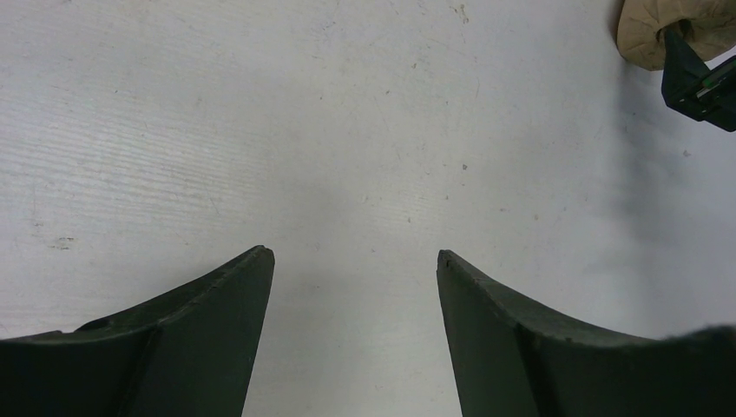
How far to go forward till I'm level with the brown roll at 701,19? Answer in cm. 29.5
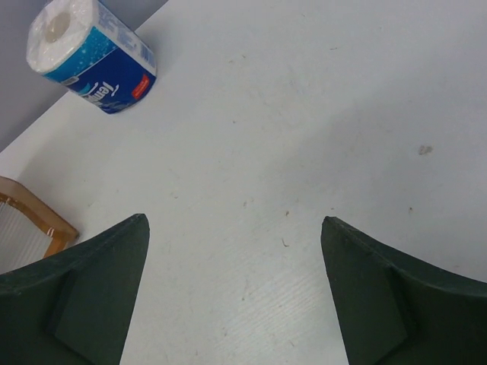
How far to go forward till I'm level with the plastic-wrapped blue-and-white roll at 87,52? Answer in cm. 25.5
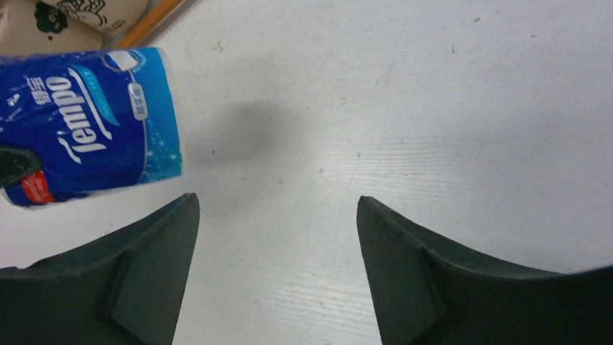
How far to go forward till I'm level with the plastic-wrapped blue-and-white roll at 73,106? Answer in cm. 7.0
